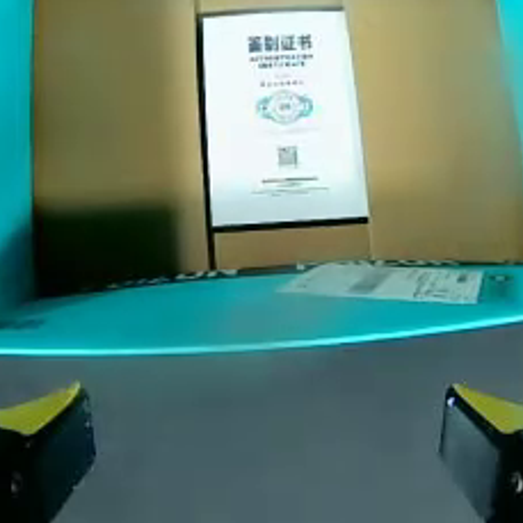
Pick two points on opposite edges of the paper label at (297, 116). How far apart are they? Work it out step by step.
Real size: about 11.1 cm
Opposite edges: (206, 123), (356, 112)
Size in pixels = sqrt((356 - 206)^2 + (123 - 112)^2) = 150 px
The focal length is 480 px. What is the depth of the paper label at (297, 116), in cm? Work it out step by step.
Depth = focal length * real size / size in pixels = 480 * 11.1 / 150 = 35.5 cm
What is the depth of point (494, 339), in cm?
35.2
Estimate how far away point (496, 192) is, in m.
0.339
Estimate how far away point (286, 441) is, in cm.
35.1
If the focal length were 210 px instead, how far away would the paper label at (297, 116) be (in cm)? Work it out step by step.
Depth = focal length * real size / size in pixels = 210 * 11.1 / 150 = 15.5 cm
